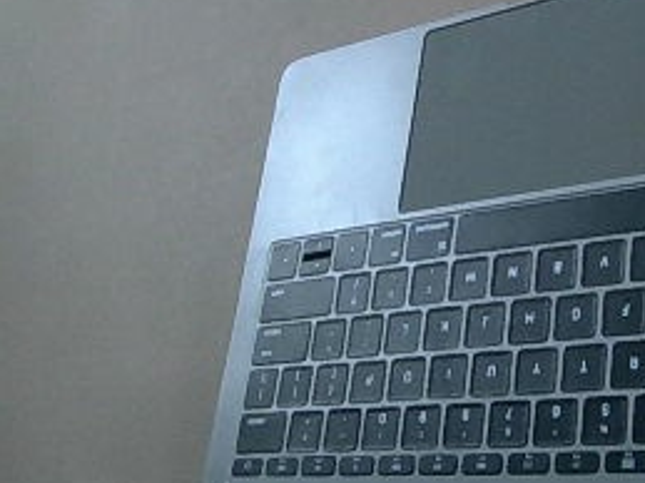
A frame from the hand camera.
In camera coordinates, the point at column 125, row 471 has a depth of 0.531 m.
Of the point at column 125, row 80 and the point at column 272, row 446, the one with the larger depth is the point at column 125, row 80.
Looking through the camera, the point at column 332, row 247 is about 0.483 m away.
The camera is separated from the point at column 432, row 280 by 0.439 m.
